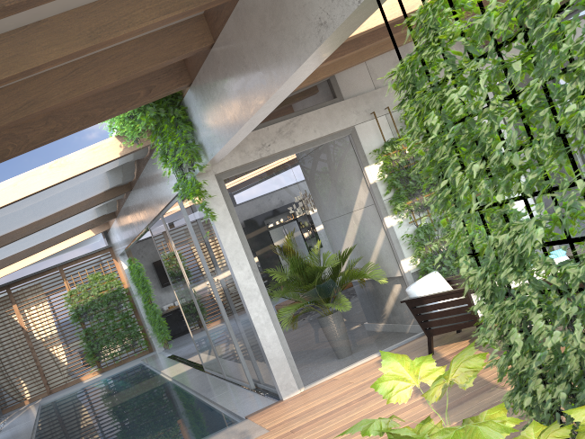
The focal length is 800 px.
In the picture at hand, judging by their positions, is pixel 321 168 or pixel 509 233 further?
pixel 321 168

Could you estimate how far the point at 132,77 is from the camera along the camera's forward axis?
6.45 meters

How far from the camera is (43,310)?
21.3 metres

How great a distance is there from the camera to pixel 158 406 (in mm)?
12598

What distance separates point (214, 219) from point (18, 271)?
14.2 m

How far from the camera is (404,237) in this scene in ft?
31.0

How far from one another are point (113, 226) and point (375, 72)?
1116 centimetres

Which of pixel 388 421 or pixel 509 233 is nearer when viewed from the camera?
pixel 388 421

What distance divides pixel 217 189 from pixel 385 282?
2287 millimetres

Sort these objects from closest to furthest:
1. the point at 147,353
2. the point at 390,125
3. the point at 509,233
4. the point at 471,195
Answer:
the point at 509,233 → the point at 471,195 → the point at 390,125 → the point at 147,353

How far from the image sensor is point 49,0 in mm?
4120

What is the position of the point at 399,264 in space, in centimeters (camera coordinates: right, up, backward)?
(129, -55, -958)

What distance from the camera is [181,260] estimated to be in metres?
12.0

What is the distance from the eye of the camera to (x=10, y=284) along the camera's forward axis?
21.1 m

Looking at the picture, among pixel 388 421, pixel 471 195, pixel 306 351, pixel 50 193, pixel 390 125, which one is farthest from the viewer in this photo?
pixel 50 193

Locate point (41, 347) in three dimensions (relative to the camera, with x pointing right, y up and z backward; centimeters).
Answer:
(-672, -344, -2157)

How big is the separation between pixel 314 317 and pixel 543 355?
5763 millimetres

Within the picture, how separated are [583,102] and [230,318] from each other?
821 centimetres

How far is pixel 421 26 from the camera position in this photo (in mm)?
3632

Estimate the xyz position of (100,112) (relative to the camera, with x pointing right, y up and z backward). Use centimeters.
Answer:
(-177, 98, -742)

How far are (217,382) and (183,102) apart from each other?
216 inches

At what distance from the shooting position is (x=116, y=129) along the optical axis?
9378 millimetres

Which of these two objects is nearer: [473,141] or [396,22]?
[473,141]
